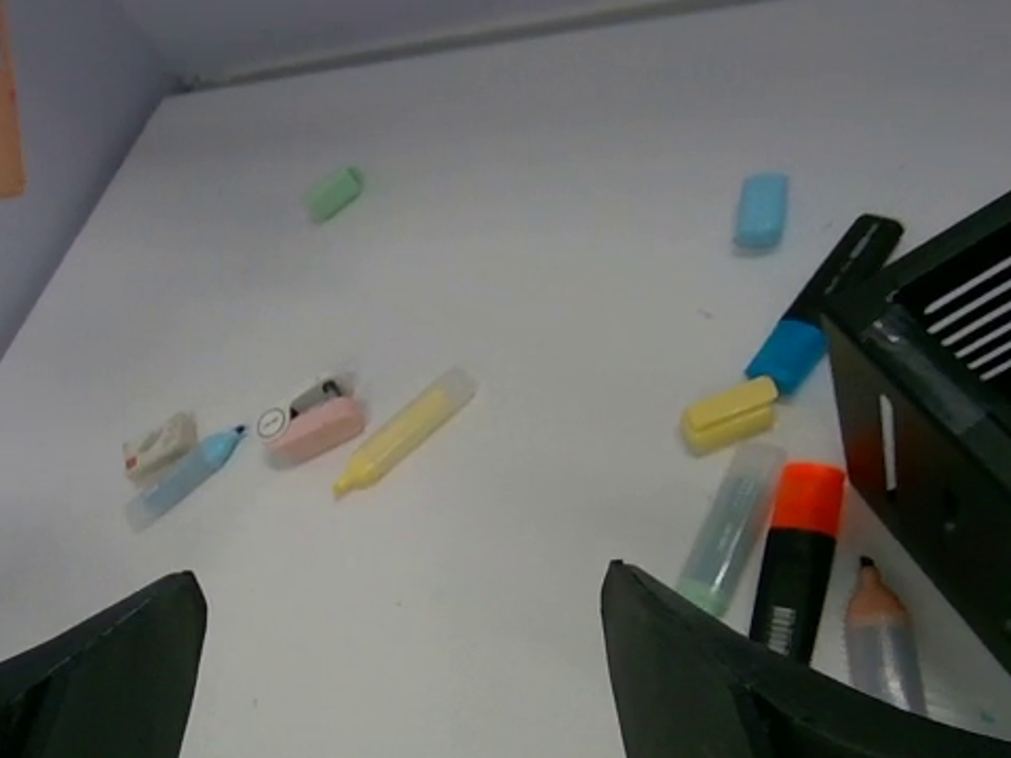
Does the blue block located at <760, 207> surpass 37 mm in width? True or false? false
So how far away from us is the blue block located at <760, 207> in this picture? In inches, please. approximately 17.1 in
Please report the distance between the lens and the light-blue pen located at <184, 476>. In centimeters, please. approximately 56.3 cm
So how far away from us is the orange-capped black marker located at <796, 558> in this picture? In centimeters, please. approximately 34.7 cm
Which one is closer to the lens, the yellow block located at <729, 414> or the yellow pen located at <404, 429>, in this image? the yellow block
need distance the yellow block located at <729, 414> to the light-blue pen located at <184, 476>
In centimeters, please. approximately 35.3 cm
